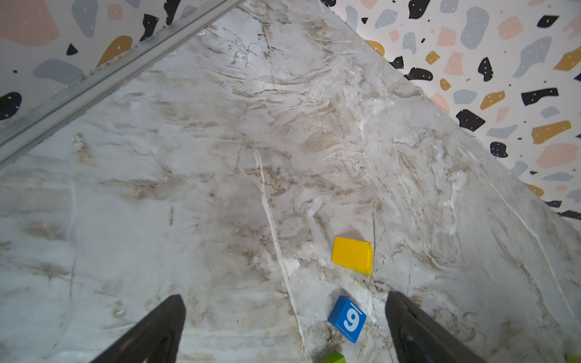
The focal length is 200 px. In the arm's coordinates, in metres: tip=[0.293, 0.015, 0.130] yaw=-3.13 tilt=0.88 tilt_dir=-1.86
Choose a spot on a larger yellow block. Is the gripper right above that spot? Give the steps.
Larger yellow block: pixel (352, 251)
Spot straight below the gripper: (242, 291)
Gap right in the picture ≈ 0.122 m
Gap up in the picture ≈ 0.036 m
Picture right, in the arm's axes = (cos(yaw), sin(yaw)) = (cos(-3.13), sin(-3.13)) = (-1.000, -0.012)
Picture up, in the arm's axes = (-sin(yaw), cos(yaw)) = (0.012, -1.000)
Move = gap right × picture right + gap up × picture up = 0.122 × (-1.000, -0.012) + 0.036 × (0.012, -1.000) = (-0.122, -0.037) m
Goal = tip + move = (0.293, 0.015) + (-0.122, -0.037) = (0.171, -0.022) m
Distance to move = √((-0.122)² + (-0.037)²) = 0.127 m
Lined up (within 0.02 m)? 0.127 ≥ 0.02, so no
